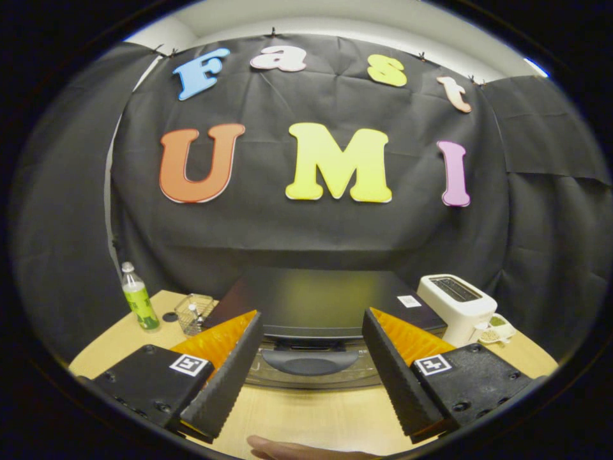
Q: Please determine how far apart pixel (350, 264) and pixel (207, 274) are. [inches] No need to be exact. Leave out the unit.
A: 18
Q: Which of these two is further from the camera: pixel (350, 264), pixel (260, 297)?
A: pixel (350, 264)
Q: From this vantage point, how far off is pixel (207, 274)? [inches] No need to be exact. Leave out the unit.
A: 24
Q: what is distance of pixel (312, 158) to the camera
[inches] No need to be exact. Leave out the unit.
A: 25
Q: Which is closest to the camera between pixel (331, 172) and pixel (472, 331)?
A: pixel (472, 331)
